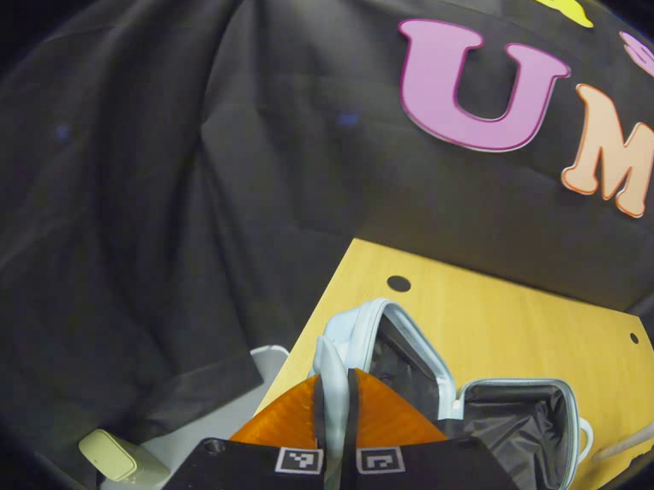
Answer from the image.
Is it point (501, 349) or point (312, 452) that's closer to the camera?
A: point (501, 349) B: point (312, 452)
B
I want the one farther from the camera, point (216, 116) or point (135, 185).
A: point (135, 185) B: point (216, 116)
B
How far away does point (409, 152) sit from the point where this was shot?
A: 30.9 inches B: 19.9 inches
B
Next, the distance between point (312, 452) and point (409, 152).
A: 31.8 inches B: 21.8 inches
B
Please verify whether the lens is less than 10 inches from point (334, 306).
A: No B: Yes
A
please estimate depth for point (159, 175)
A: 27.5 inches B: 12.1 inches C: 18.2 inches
C
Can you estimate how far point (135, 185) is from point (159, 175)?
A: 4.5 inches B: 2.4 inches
B
